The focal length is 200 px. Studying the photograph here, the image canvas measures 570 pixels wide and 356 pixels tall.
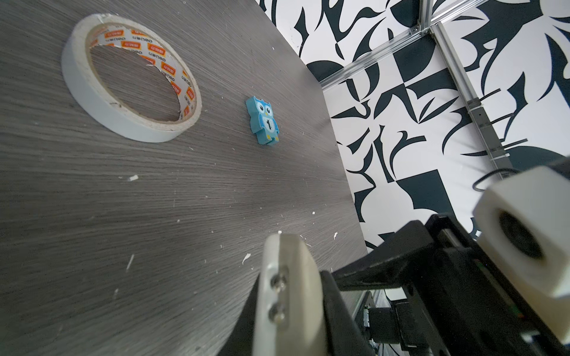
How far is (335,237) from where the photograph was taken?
48.3 cm

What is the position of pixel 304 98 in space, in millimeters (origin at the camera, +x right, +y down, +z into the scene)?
(39, -205, 607)

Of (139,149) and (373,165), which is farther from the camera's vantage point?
(373,165)

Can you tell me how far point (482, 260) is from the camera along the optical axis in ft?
0.40

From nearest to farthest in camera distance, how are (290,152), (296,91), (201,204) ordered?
(201,204), (290,152), (296,91)

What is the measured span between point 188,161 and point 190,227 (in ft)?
0.20

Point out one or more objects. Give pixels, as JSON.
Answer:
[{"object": "remote", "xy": [296, 271]}]

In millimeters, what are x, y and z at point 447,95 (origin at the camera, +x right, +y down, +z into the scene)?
(536, -241, 688)

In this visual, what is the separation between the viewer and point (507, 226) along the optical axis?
0.08 metres

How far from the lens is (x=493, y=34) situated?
644 mm

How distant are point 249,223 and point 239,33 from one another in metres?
0.33

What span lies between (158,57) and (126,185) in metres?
0.12

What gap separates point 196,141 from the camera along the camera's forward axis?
0.705 feet

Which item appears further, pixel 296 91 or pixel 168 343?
pixel 296 91

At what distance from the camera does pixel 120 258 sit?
0.441 ft

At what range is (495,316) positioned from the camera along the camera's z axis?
0.333 ft

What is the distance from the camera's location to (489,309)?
104mm

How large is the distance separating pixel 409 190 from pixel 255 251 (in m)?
0.67
